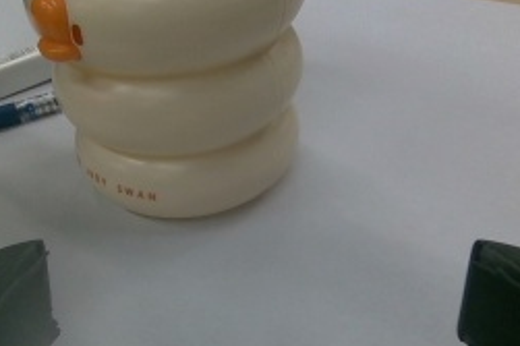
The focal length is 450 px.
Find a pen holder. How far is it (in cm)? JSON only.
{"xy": [175, 50], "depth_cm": 13.7}
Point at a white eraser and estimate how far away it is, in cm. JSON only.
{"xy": [17, 71], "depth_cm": 28.3}
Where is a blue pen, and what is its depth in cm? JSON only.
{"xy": [11, 114], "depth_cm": 25.9}
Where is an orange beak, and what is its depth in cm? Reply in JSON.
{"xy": [59, 48], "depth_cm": 14.1}
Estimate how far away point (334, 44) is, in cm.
30.8
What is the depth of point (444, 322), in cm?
14.8
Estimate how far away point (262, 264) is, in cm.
17.3
